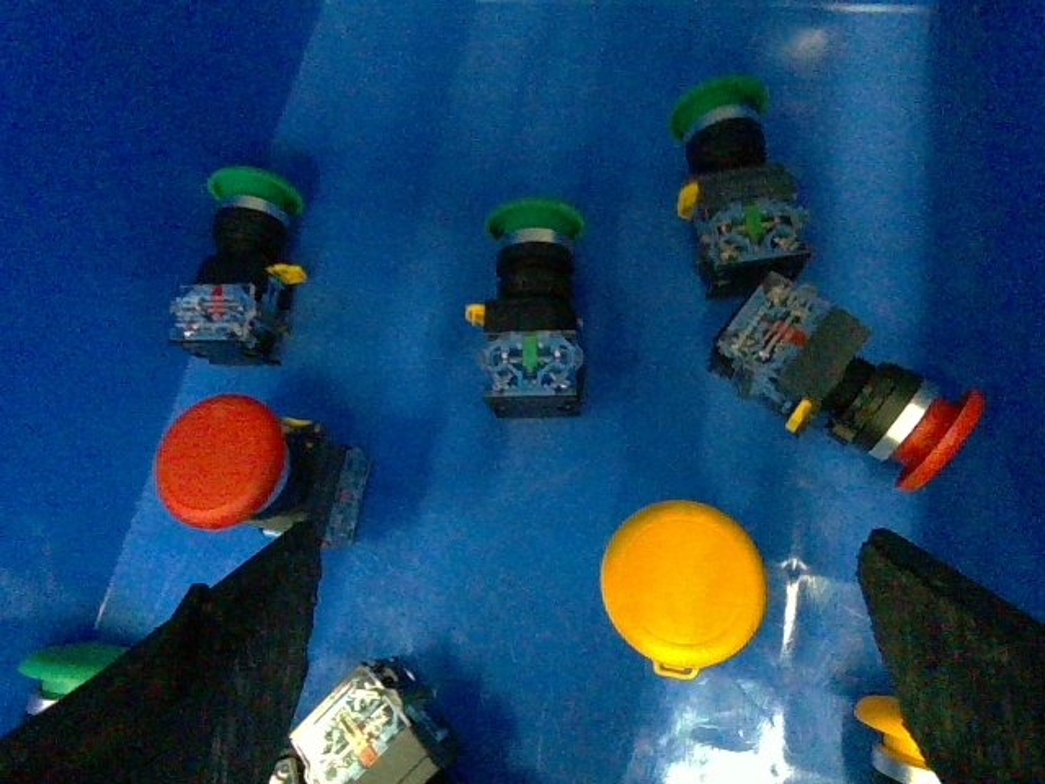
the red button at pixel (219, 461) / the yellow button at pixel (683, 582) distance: 4.8 inches
